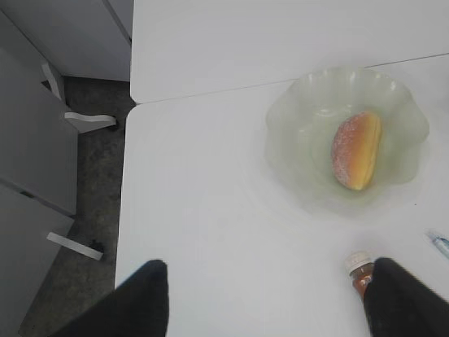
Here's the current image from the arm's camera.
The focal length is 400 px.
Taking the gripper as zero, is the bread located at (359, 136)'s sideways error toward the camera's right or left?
Right
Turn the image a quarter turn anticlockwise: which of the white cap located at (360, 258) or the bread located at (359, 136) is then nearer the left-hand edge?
The bread
